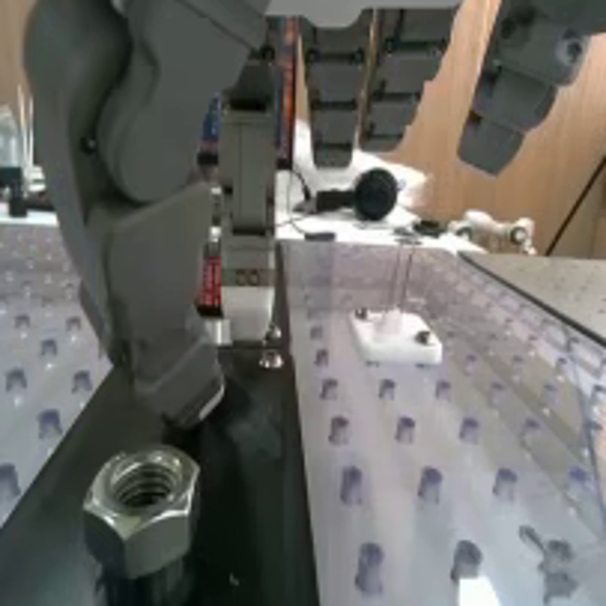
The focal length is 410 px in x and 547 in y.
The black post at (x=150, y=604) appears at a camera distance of 0.075 meters.
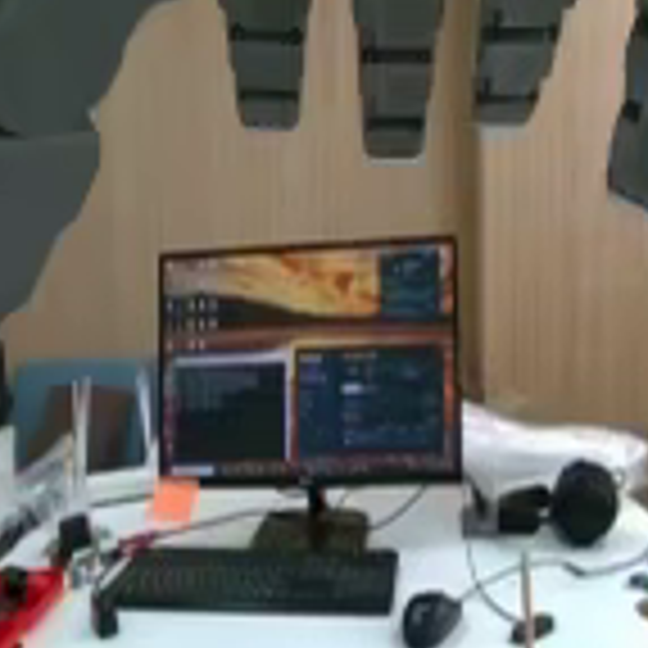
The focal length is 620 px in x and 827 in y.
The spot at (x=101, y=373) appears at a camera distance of 2.558 meters.
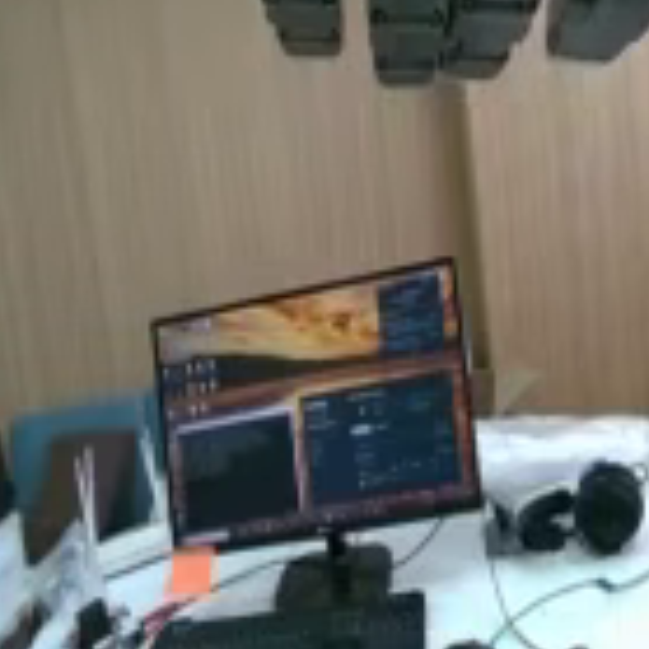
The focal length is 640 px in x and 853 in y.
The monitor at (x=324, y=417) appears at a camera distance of 1.067 meters.
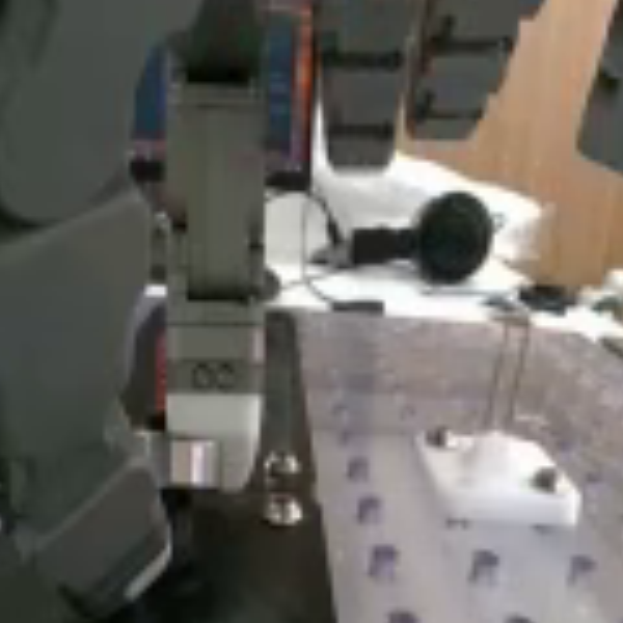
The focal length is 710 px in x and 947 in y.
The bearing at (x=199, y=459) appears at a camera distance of 0.144 meters.
